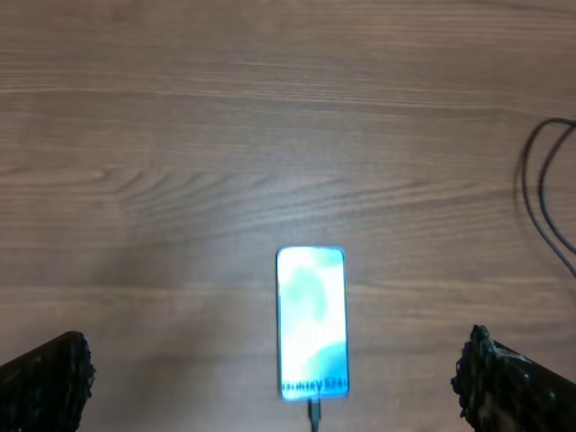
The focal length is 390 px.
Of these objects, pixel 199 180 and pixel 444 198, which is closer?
pixel 199 180

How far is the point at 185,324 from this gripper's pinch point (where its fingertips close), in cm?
33.3

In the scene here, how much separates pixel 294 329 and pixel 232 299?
0.074 meters

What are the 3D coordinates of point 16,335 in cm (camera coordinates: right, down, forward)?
(-26.4, 11.6, 37.1)

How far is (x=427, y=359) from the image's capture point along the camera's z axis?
44.7 cm

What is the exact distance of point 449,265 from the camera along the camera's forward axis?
46.9 cm

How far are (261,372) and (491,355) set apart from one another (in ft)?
1.168

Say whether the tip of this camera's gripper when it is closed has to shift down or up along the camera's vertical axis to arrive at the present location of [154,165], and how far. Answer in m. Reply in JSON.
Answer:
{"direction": "up", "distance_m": 0.089}

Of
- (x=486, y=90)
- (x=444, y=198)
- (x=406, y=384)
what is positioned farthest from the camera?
(x=486, y=90)

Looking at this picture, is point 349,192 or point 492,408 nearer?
point 492,408

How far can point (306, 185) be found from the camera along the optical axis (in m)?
0.449

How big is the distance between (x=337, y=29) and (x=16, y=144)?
0.390 metres

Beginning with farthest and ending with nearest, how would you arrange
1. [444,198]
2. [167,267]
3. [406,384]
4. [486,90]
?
[486,90], [444,198], [406,384], [167,267]

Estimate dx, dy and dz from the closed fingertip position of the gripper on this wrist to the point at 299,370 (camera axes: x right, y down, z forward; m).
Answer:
(0.014, 0.128, 0.315)

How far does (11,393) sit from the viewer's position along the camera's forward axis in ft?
0.222

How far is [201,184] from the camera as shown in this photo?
42.6 cm

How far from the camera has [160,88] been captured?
0.433 meters

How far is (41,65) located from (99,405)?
35.8cm

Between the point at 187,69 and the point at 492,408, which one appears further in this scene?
the point at 187,69

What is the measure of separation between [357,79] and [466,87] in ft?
0.496

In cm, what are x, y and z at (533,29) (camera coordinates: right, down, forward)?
(34.4, -26.2, 54.8)

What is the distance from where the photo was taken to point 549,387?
70 millimetres

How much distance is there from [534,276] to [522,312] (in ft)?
0.159

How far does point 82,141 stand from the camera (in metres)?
0.409

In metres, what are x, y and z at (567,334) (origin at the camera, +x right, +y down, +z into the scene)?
(0.348, 0.147, 0.487)

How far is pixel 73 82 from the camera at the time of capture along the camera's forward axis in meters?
0.416

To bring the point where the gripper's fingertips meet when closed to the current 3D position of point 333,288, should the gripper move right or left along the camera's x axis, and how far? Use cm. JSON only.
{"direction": "right", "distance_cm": 5.1}
